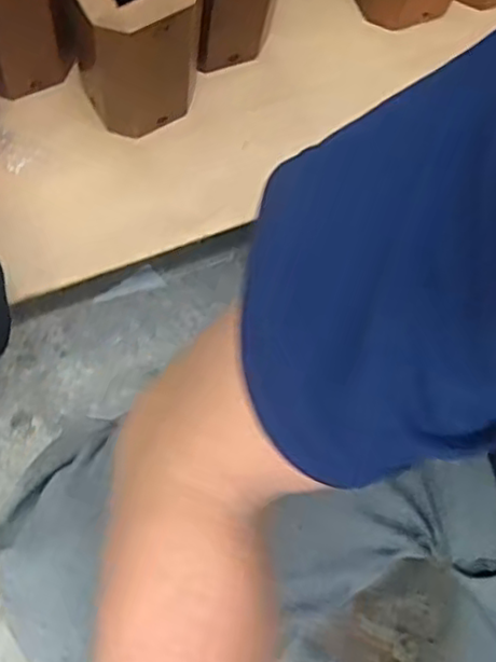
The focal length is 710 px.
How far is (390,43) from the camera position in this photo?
2.381 feet

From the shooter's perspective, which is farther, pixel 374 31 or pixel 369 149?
pixel 374 31

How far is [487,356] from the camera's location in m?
0.197

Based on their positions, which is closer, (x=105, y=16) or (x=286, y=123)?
(x=105, y=16)

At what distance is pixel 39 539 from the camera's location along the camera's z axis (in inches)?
12.87

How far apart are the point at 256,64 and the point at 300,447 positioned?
1.779 feet

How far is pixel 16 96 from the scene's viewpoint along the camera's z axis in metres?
0.654

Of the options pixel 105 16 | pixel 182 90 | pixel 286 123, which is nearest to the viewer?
pixel 105 16

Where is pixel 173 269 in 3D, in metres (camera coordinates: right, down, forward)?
(-0.082, -0.069, 0.746)

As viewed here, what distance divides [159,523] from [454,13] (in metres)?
0.672

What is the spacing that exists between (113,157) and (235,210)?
130 mm

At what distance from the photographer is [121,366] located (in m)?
0.723

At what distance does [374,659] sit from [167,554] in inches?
20.37

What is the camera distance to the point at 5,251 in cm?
62.7

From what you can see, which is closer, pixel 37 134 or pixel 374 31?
pixel 37 134

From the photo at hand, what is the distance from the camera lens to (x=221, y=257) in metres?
0.754

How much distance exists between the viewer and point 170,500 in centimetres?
24.9

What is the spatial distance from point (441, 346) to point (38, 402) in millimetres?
572

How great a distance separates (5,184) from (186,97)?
0.192 m

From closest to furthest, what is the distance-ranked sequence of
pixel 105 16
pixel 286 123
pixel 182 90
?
pixel 105 16 → pixel 182 90 → pixel 286 123

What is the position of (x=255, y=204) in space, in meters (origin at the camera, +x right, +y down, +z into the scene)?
(0.004, -0.120, 0.655)

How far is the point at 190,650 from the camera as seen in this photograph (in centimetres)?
23.9

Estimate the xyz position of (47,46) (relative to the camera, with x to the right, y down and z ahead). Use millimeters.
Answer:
(-184, -262, 601)
